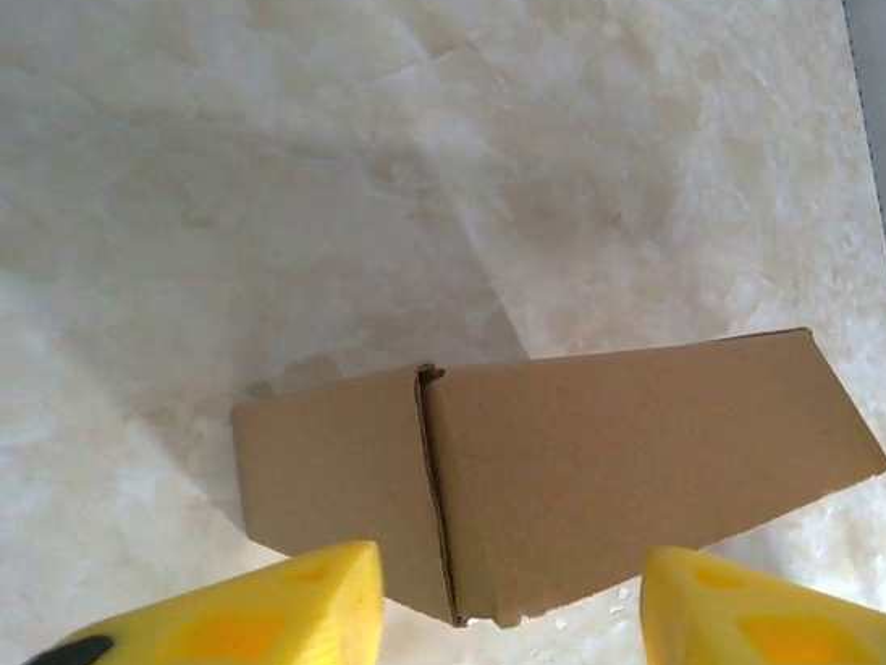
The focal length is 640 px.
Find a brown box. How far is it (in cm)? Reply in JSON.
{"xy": [514, 487], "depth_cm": 13.1}
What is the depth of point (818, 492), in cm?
17.8
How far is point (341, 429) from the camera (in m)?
0.168
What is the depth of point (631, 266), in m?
0.393
